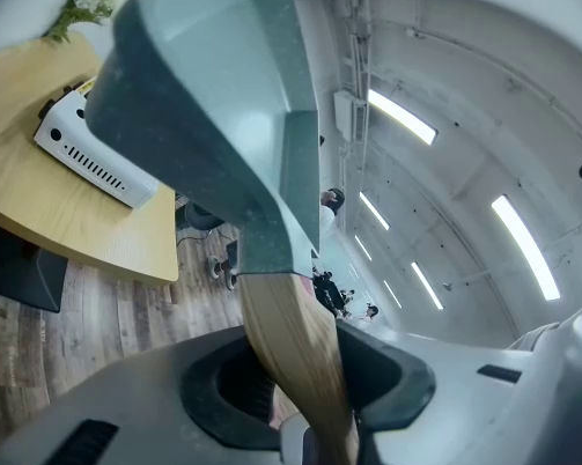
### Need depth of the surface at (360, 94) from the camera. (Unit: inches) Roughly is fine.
Close to 99 inches.

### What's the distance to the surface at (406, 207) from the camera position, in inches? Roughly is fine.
Approximately 143 inches.

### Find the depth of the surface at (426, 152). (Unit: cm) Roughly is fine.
Approximately 219 centimetres.

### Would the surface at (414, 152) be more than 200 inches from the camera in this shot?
no

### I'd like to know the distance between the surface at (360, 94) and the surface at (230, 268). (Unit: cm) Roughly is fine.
approx 352 centimetres

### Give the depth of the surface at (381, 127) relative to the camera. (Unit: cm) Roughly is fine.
About 290 centimetres.

